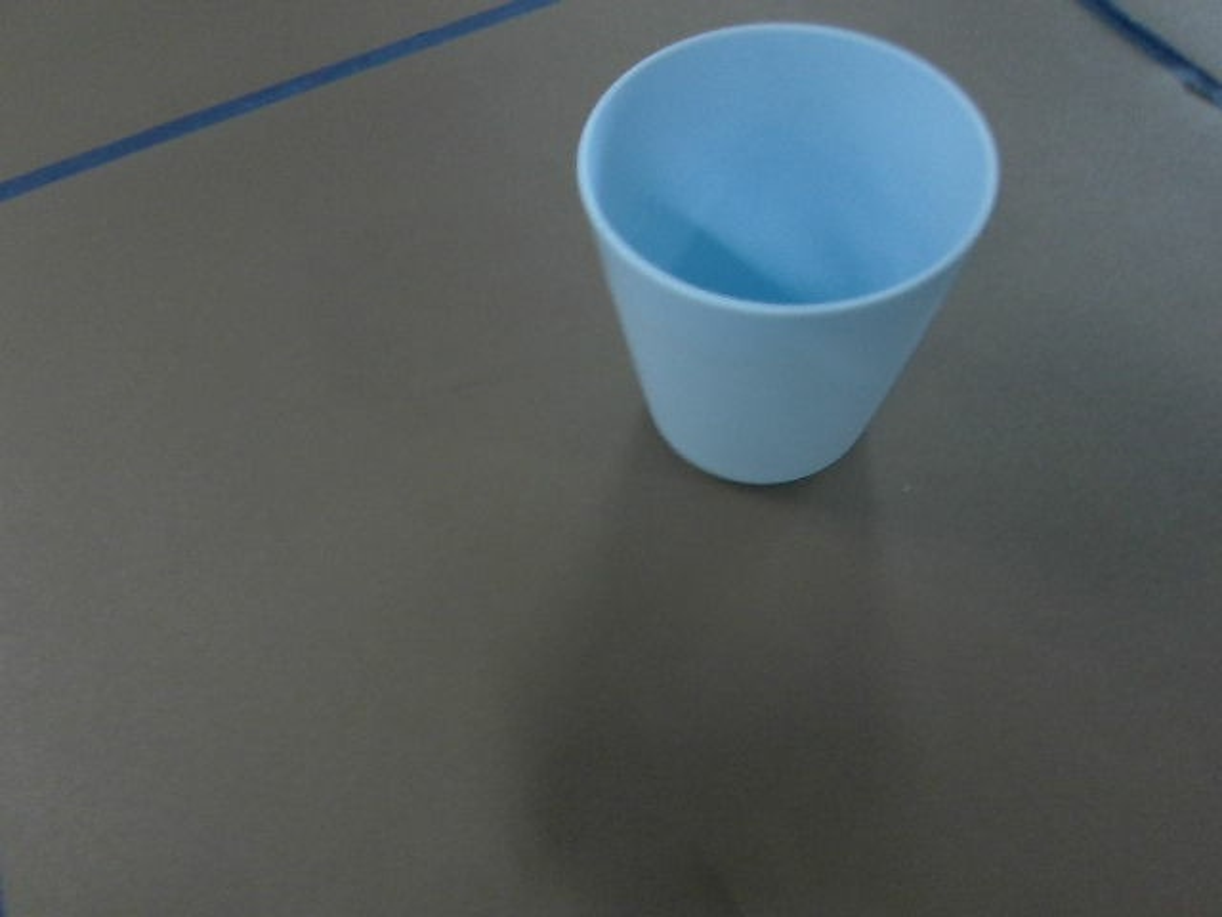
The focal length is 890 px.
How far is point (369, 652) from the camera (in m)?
0.211
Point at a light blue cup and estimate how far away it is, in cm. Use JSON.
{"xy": [787, 182], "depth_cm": 20.8}
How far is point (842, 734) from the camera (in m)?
0.194
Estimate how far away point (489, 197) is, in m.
0.282
